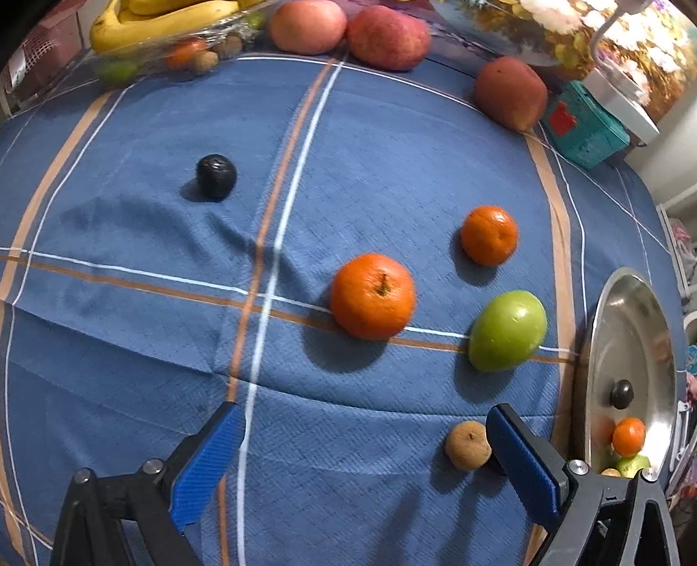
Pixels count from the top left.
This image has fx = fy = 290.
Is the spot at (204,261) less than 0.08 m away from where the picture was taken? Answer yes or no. No
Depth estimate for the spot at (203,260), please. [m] 0.14 m, roughly.
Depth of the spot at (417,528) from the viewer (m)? That's 0.11 m.
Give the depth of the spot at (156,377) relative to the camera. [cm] I'd estimate 12 cm.
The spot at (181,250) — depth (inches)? The camera is 6 in from the spot at (181,250).
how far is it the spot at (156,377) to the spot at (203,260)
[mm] Best guess: 65 mm.
